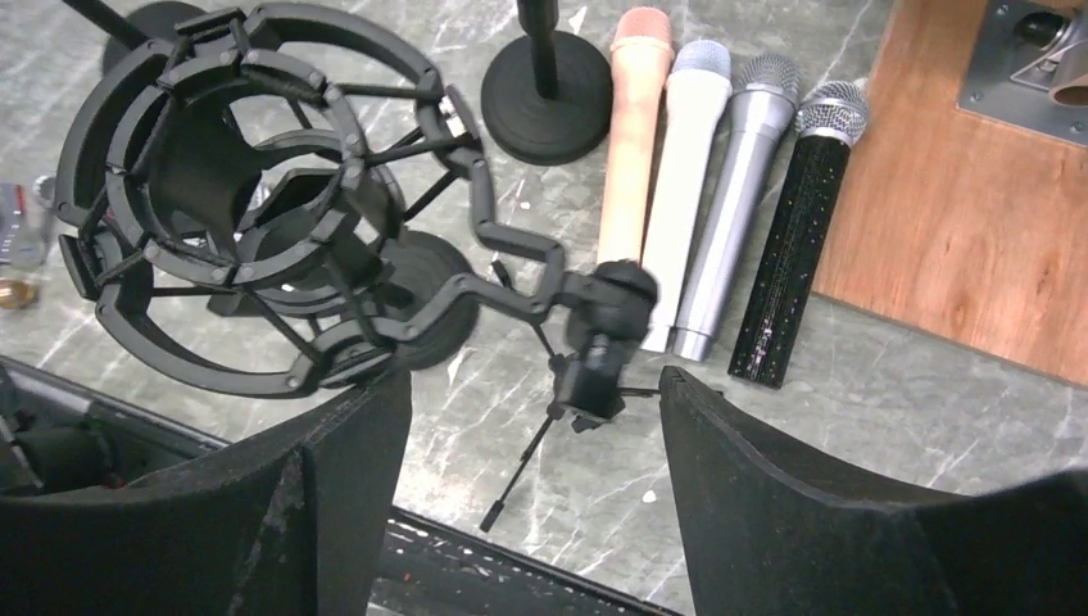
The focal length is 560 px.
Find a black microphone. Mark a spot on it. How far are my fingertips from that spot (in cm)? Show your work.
Where the fingertips would meet: at (532, 375), depth ≈ 14.9 cm
Black microphone: at (833, 116), depth ≈ 39.5 cm
Forward = object depth - fingertip depth = 39.5 - 14.9 = 24.6 cm
Right of the fingertips ≈ 20.5 cm
Down from the fingertips ≈ -15.4 cm
Straight-line distance = √(forward² + right² + down²) = √(24.6² + 20.5² + (-15.4)²) = 35.5 cm
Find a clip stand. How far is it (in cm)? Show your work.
Pixel: (545, 96)
Edge pixels: (483, 77), (611, 88)
Apparent size = √((611 - 483)² + (88 - 77)²) = 128 px
Real size ≈ 10.3 cm
Depth = focal length · real size / apparent size = 560 · 10.3 / 128 = 45.1 cm
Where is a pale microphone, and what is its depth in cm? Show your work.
Pixel: (765, 99)
Edge pixels: (675, 353), (780, 55)
Apparent size = √((780 - 675)² + (353 - 55)²) = 316 px
Real size ≈ 23.0 cm
Depth = focal length · real size / apparent size = 560 · 23.0 / 316 = 40.8 cm
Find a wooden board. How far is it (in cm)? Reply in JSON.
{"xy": [957, 247], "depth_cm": 41.2}
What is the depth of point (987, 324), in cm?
40.5
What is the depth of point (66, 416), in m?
0.44
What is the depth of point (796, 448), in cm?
8.9
